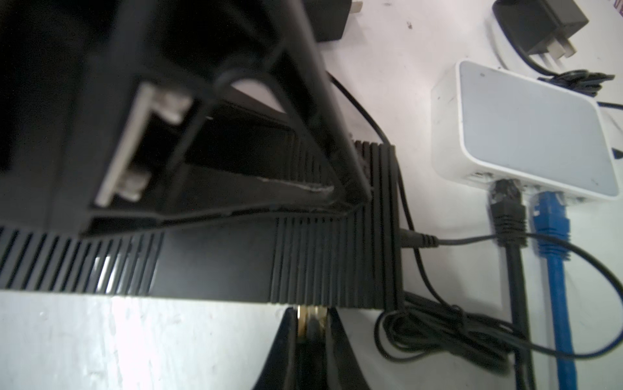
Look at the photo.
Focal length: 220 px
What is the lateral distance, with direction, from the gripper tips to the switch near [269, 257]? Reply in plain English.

The lateral move that lines the hand up with the switch near [269, 257] is 0.014 m left.

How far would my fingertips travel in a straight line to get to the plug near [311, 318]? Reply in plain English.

The distance separating the plug near [311, 318] from the fingertips is 0.014 m.

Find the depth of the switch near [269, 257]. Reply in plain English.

Looking through the camera, the switch near [269, 257] is about 0.079 m away.

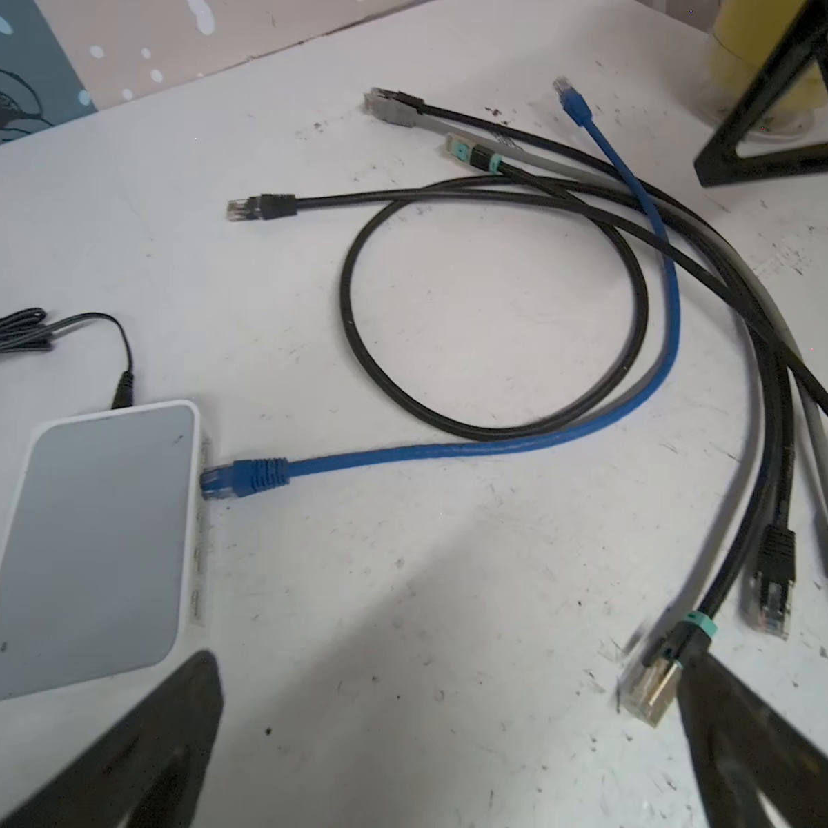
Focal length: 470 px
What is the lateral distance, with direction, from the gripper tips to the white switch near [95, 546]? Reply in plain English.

The lateral move that lines the hand up with the white switch near [95, 546] is 0.130 m left.

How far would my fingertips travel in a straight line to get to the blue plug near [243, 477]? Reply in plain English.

The distance separating the blue plug near [243, 477] from the fingertips is 0.136 m.

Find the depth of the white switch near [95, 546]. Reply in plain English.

Looking through the camera, the white switch near [95, 546] is about 0.175 m away.

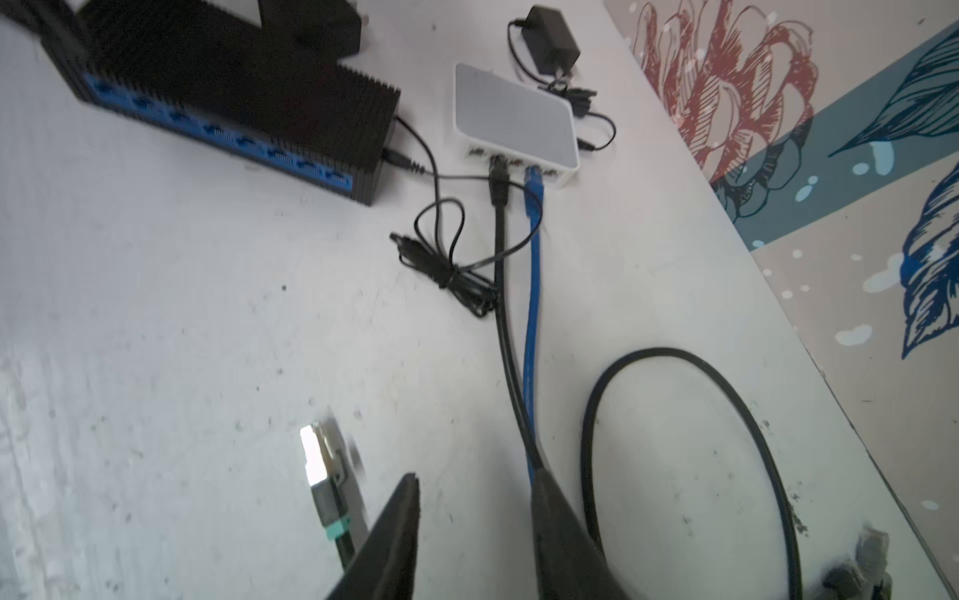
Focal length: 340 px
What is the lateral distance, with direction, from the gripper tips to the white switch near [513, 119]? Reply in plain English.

The lateral move that lines the hand up with the white switch near [513, 119] is 0.030 m right.

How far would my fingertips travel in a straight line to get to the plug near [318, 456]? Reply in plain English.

The distance separating the plug near [318, 456] from the fingertips is 0.090 m.

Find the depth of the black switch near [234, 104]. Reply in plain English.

Looking through the camera, the black switch near [234, 104] is about 0.166 m away.

